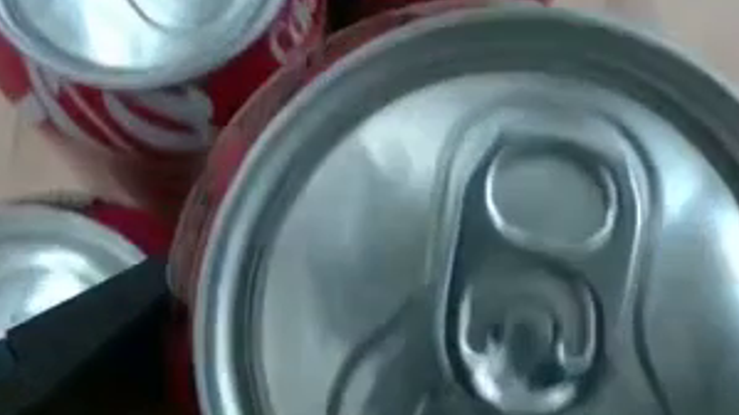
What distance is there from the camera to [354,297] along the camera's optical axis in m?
0.07

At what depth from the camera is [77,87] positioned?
0.13m

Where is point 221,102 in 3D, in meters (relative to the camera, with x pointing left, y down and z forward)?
(0.026, -0.018, 0.139)

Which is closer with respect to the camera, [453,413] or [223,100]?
[453,413]

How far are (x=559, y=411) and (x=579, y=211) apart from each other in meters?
0.02

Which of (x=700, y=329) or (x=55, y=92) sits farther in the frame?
(x=55, y=92)

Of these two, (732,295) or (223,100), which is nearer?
(732,295)

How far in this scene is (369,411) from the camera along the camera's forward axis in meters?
0.07

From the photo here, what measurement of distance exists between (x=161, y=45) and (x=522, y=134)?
0.08 m

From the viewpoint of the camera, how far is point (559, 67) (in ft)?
0.25

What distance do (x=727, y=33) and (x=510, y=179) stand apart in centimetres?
25.2

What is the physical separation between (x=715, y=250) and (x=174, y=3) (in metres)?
0.10

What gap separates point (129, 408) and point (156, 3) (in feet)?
0.26

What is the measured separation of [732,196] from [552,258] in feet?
0.06

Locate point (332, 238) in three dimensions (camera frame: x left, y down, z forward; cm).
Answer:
(0.3, 0.3, 7.5)

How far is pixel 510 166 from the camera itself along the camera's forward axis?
0.07m

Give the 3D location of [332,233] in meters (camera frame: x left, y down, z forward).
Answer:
(0.003, 0.002, 0.075)

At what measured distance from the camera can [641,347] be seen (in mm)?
73

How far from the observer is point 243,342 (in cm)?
7.3

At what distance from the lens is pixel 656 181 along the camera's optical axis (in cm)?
7.5

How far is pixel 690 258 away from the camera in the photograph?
7.4 cm
